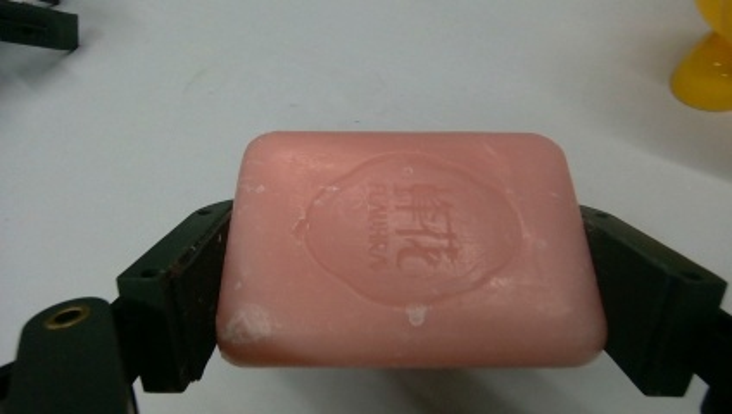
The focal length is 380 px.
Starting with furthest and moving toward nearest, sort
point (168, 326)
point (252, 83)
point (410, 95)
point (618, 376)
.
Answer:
point (252, 83) → point (410, 95) → point (618, 376) → point (168, 326)

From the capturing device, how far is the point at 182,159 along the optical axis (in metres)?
0.189

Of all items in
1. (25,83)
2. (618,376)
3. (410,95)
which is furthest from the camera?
(25,83)

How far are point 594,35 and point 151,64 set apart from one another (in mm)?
252

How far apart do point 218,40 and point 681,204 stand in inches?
9.91

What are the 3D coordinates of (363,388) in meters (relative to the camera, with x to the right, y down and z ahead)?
(0.000, 0.060, 0.124)

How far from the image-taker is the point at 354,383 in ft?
0.409

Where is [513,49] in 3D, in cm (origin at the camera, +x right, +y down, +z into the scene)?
(7.4, -7.9, 18.5)

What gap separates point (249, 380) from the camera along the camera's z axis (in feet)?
0.431

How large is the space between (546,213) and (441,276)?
2.8 centimetres

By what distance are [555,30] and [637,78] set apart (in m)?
0.047

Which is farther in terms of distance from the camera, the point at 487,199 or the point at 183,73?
the point at 183,73

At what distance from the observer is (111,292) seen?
0.523ft

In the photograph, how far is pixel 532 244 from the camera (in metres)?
0.077

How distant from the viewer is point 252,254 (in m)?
0.076

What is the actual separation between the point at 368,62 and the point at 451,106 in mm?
54

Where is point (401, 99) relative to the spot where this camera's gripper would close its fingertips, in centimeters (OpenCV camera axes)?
(0.9, -6.1, 7.0)

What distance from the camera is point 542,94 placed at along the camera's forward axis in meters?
0.169

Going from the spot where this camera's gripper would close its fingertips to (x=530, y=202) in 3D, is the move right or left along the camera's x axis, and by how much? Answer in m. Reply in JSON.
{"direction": "right", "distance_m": 0.027}

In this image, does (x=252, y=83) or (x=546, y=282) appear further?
(x=252, y=83)

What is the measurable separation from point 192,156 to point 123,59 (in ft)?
0.373

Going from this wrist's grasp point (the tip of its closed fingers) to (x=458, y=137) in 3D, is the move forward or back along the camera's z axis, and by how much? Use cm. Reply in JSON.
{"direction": "back", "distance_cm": 2.3}

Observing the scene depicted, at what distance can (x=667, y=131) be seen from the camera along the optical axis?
5.85 inches

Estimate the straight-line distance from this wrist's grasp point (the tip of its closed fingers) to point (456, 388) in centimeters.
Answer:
5.4

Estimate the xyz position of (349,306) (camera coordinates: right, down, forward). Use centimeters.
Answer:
(-0.3, 1.9, 7.1)

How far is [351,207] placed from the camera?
0.080m

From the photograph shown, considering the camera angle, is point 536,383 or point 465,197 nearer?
point 465,197
